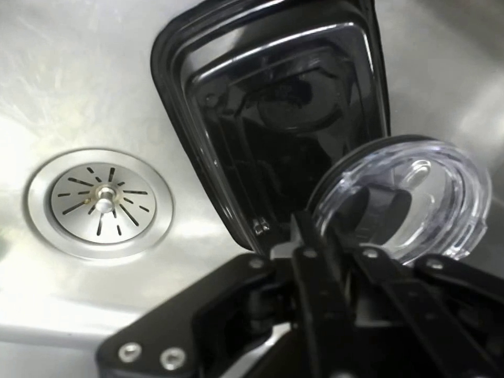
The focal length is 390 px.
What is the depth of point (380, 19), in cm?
24.9
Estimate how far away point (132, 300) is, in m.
0.374
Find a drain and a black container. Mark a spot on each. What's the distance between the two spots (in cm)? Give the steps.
Drain: at (98, 193), depth: about 30.2 cm
Black container: at (269, 66), depth: about 20.9 cm
Difference in the image plane: about 14.7 cm
Depth difference = 30.2 - 20.9 = 9.3 cm
Straight-line distance = sqrt(difference in the image plane^2 + depth difference^2) = sqrt(14.7^2 + 9.3^2) = 17.4 cm
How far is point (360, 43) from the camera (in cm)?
20.8
